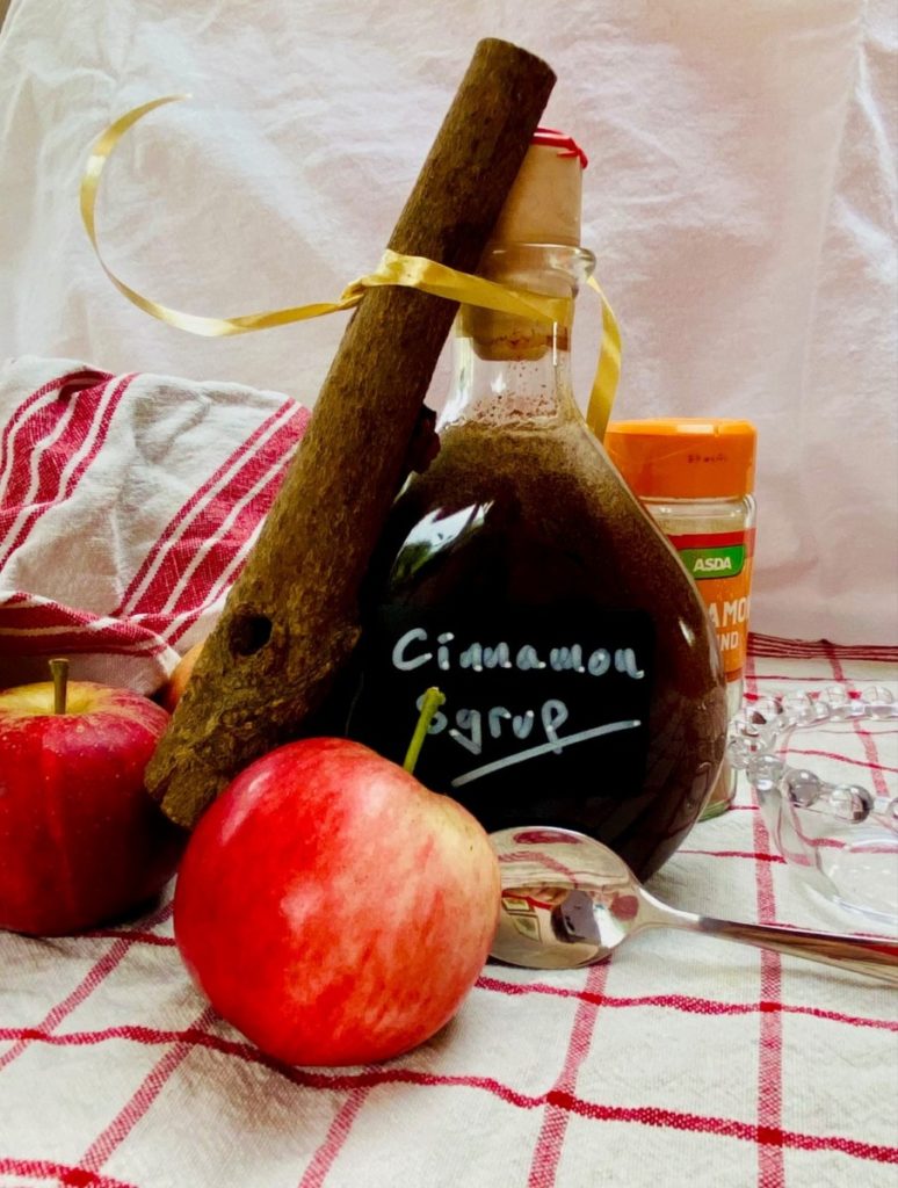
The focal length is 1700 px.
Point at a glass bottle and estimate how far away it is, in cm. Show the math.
Position in the image: (538, 606)
Endpoints: (491, 250), (639, 874)
Span in pixels = sqrt((639 - 491)^2 + (874 - 250)^2) = 641 px
Physical span: about 15.0 cm
Distance from the camera = focal length * physical span / span in pixels = 1700 * 15.0 / 641 = 39.8 cm
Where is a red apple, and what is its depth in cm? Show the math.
Position in the image: (334, 905)
Endpoints: (219, 796), (450, 1015)
Span in pixels = sqrt((450 - 219)^2 + (1015 - 796)^2) = 318 px
Physical span: about 6.6 cm
Distance from the camera = focal length * physical span / span in pixels = 1700 * 6.6 / 318 = 35.3 cm
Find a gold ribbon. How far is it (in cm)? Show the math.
Position in the image: (356, 290)
Endpoints: (81, 204), (617, 356)
Span in pixels = sqrt((617 - 81)^2 + (356 - 204)^2) = 557 px
Physical span: about 13.4 cm
Distance from the camera = focal length * physical span / span in pixels = 1700 * 13.4 / 557 = 40.9 cm
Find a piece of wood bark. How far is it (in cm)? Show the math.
Position in the image: (349, 461)
Endpoints: (189, 824), (521, 51)
Span in pixels = sqrt((521 - 189)^2 + (824 - 51)^2) = 841 px
Physical span: about 19.3 cm
Distance from the camera = focal length * physical span / span in pixels = 1700 * 19.3 / 841 = 39.0 cm
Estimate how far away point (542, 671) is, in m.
0.391
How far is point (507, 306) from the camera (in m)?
0.391
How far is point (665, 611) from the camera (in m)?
0.400
